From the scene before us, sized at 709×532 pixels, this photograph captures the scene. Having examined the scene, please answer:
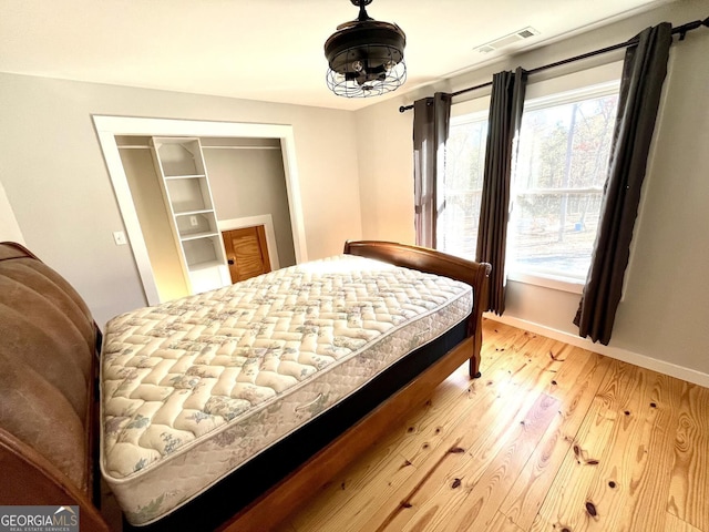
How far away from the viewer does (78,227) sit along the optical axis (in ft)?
6.77

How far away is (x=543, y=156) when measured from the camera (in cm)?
226

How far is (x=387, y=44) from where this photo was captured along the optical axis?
1197 millimetres

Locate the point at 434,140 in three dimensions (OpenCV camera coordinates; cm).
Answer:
(77, -121, 268)

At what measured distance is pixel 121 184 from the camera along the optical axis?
85.6 inches

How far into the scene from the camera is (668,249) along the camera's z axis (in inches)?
70.6

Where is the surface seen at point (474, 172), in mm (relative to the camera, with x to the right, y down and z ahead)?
(1171, -912, 2715)

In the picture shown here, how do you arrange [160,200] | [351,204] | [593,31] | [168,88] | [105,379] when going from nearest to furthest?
[105,379] < [593,31] < [168,88] < [160,200] < [351,204]

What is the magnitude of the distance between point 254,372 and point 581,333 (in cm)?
237

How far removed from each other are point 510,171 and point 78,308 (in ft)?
9.66

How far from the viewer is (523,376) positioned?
2.02 metres

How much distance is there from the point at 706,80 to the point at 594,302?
1.39 meters

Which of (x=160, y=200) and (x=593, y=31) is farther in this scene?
(x=160, y=200)

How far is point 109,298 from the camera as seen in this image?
2246 millimetres

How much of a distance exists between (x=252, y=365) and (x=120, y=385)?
1.55 ft

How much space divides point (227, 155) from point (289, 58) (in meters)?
1.83

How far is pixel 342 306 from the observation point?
5.11 feet

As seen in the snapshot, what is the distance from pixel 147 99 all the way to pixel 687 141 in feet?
12.1

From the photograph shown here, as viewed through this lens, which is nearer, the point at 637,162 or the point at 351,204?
the point at 637,162

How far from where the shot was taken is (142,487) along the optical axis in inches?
29.2

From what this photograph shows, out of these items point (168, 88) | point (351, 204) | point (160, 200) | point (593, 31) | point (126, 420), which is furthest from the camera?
point (351, 204)

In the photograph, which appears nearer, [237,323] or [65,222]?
[237,323]

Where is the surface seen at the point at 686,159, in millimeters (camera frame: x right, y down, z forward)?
(1970, -635, 1654)
